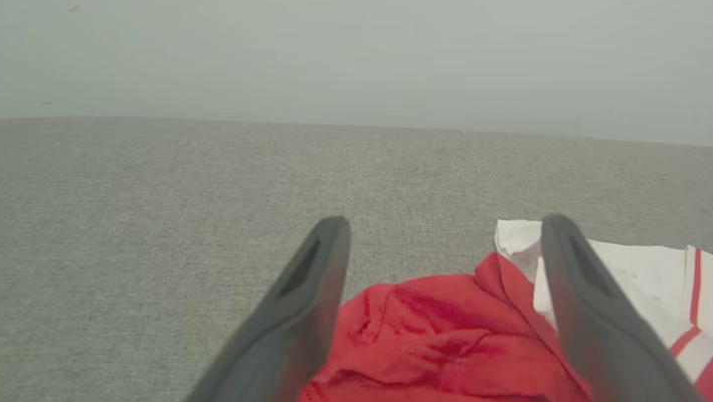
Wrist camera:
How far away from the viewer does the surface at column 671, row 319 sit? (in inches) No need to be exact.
Roughly 9 inches.
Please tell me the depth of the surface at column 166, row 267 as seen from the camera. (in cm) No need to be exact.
Roughly 28 centimetres.
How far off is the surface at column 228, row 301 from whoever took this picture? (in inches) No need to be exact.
Roughly 10 inches.
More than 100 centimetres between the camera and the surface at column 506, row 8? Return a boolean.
False
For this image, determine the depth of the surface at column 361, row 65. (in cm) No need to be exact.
Roughly 58 centimetres.
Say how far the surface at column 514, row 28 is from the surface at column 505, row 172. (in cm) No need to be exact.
Roughly 26 centimetres.
